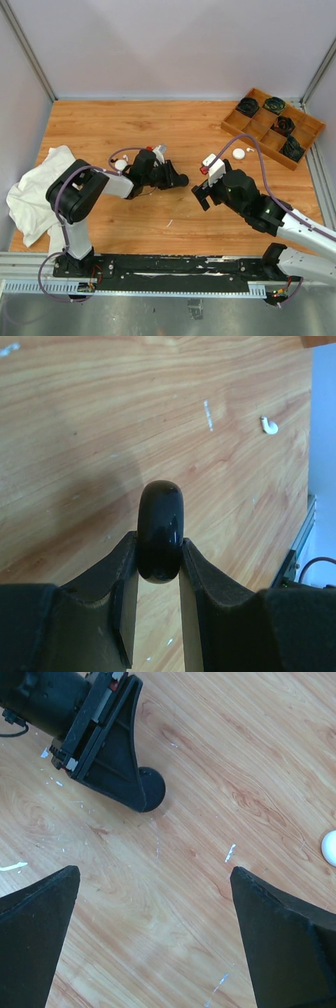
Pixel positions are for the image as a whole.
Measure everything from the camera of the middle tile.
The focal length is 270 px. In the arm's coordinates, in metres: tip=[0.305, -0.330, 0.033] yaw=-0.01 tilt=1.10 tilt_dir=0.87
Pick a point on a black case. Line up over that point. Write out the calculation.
Black case: pixel (159, 521)
Going straight down, the gripper lands at: (125, 533)
Offset right in the image ≈ -0.028 m (measured parallel to the ground, though from here the point appears right of the landing spot)
Offset up in the image ≈ 0.017 m
Image right, in the arm's axes = (cos(yaw), sin(yaw)) = (cos(-0.01), sin(-0.01)) = (1.000, -0.010)
Image up, in the arm's axes = (-sin(yaw), cos(yaw)) = (0.010, 1.000)
Move = offset right · image right + offset up · image up = -0.028 · (1.000, -0.010) + 0.017 · (0.010, 1.000) = (-0.028, 0.017) m
Goal = tip + move = (0.305, -0.330) + (-0.028, 0.017) = (0.277, -0.313) m
Distance to move = √((-0.028)² + 0.017²) = 0.033 m
Lined up before moving (within 0.02 m)? 0.033 ≥ 0.02, so no
